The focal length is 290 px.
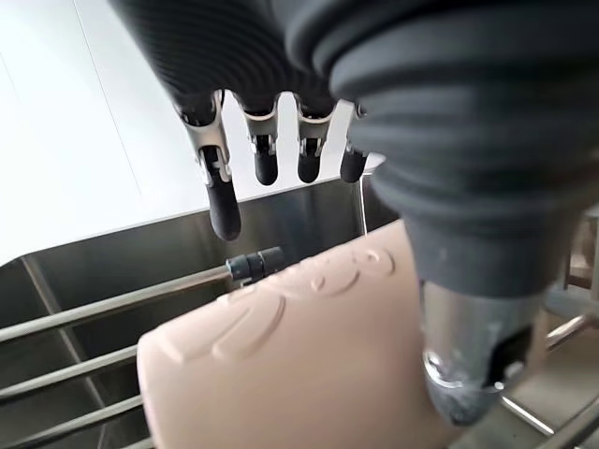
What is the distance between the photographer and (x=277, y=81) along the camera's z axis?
8.2 cm

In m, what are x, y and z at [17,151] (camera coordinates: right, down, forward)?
(-0.528, -0.167, 0.531)

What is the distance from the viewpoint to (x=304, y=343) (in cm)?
7.6

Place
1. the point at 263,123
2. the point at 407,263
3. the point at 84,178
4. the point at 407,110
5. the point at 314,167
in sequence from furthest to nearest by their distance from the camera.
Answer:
1. the point at 84,178
2. the point at 314,167
3. the point at 263,123
4. the point at 407,263
5. the point at 407,110

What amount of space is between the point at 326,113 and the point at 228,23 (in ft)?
0.271

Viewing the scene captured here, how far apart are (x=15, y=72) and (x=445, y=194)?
2.524ft

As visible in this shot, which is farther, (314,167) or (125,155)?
(125,155)

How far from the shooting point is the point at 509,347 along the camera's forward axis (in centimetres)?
6.4

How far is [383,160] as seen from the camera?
0.063m

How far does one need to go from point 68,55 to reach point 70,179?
227 mm

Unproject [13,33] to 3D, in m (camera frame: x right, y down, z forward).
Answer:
(-0.515, -0.369, 0.499)

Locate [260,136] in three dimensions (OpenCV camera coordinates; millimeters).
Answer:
(-23, -55, 152)

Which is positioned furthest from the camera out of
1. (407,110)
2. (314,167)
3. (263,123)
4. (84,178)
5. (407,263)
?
(84,178)

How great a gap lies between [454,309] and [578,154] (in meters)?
0.035

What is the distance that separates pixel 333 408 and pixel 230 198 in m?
0.100

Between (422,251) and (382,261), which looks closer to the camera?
(422,251)

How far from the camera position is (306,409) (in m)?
0.068

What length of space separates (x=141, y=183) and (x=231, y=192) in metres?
0.565

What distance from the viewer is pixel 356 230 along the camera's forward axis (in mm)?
372

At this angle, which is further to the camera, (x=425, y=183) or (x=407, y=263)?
(x=407, y=263)

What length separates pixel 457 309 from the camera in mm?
63

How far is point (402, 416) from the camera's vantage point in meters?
0.074

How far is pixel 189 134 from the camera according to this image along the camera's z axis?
0.117 meters
